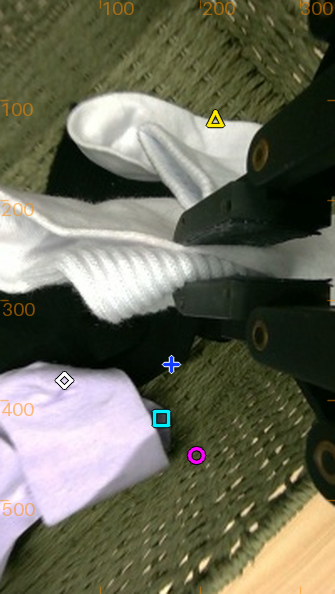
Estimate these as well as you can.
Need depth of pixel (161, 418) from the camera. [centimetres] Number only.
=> 23.7
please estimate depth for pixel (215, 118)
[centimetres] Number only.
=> 23.6
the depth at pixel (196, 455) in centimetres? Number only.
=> 21.5
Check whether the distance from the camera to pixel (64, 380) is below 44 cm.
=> Yes.
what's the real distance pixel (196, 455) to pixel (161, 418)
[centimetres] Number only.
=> 3.4
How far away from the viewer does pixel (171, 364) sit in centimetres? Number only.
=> 22.7
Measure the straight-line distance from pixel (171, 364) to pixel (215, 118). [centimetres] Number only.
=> 16.1
